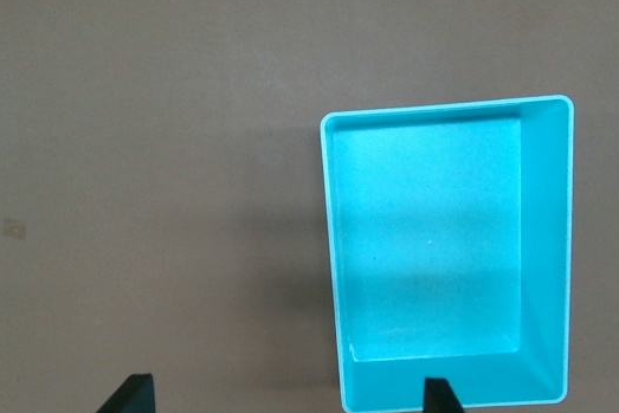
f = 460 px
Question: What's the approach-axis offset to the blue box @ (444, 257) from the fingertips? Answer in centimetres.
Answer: Approx. 39.5 centimetres.

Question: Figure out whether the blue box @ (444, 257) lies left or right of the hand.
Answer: Right, judging by the image.

